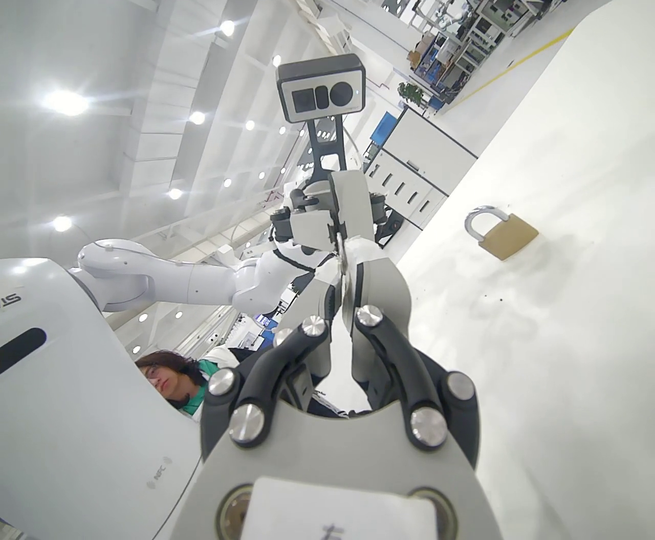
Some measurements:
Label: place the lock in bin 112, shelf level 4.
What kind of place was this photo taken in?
It looks like a large, brightly lit indoor workshop or lab.

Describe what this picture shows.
A robot gripper points out over a white table with a brass-coloured padlock on it, while another robot arm, a person and a bright workshop can be seen beyond.

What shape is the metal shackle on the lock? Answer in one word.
Curved

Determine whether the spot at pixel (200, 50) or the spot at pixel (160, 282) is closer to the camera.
the spot at pixel (160, 282)

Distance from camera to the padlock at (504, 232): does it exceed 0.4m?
no

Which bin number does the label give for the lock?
The label says the lock goes in bin 112.

